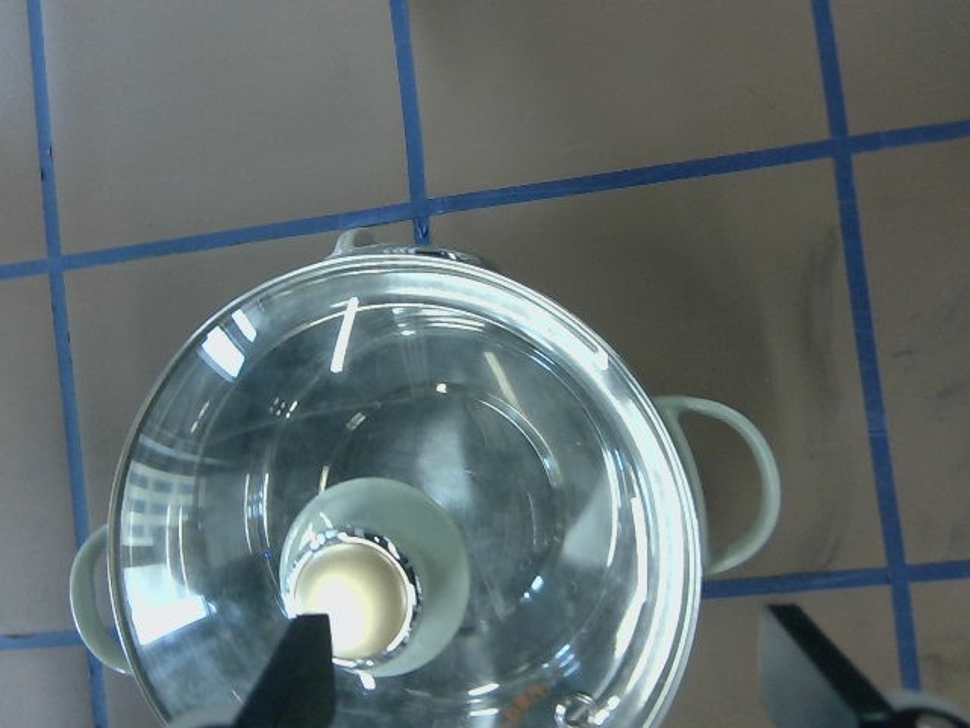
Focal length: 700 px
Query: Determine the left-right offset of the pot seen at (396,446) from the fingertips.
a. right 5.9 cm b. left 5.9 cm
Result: b
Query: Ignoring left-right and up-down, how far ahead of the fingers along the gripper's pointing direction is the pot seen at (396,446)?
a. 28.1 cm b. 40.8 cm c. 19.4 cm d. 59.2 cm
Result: c
